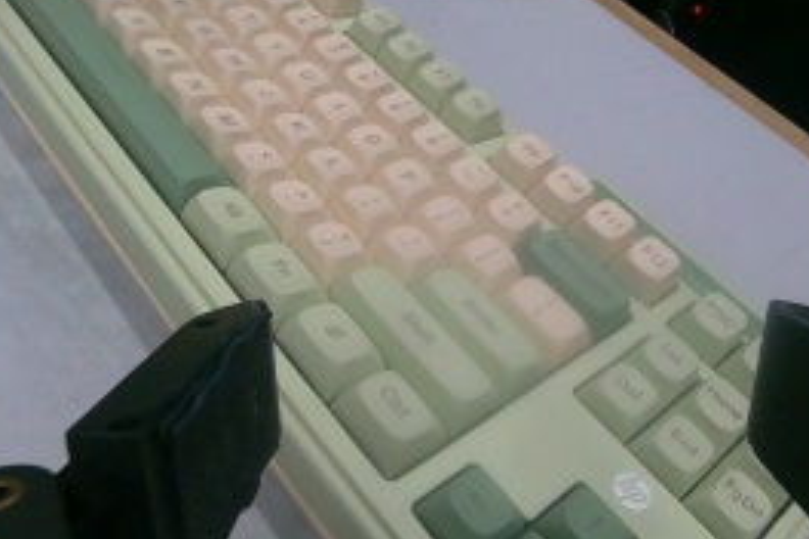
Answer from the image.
Could you tell me the width of the Ctrl key @ 393,424? 0.7 inches
How far away from the viewer does the green space bar sit? 7.2 inches
What's the length of the vector from the Ctrl key @ 393,424 to the keyboard @ 565,528? 1.7 inches
please estimate depth for the Ctrl key @ 393,424 5.8 inches
